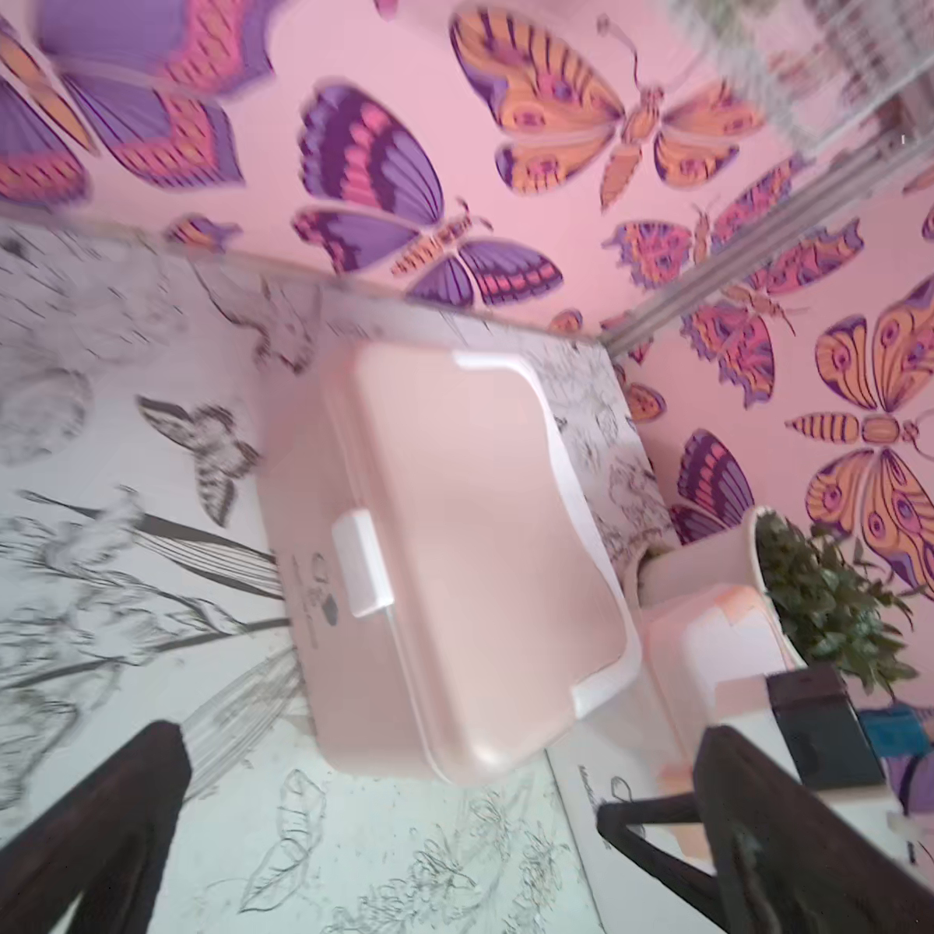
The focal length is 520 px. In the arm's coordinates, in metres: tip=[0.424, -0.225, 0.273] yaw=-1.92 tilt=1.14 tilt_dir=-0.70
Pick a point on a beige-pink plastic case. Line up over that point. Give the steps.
Beige-pink plastic case: pixel (473, 517)
Spot straight below the gripper: (151, 787)
Offset right in the picture ≈ 0.101 m
Offset up in the picture ≈ 0.117 m
Picture right, in the arm's axes = (cos(yaw), sin(yaw)) = (cos(-1.92), sin(-1.92)) = (-0.342, -0.940)
Picture up, in the arm's axes = (-sin(yaw), cos(yaw)) = (0.940, -0.342)
Move = offset right × picture right + offset up × picture up = 0.101 × (-0.342, -0.940) + 0.117 × (0.940, -0.342) = (0.075, -0.135) m
New position = tip + move = (0.424, -0.225) + (0.075, -0.135) = (0.499, -0.360) m
Distance to move = √(0.075² + (-0.135)²) = 0.154 m
Lined up to begin with (within 0.02 m)? 0.154 ≥ 0.02, so no
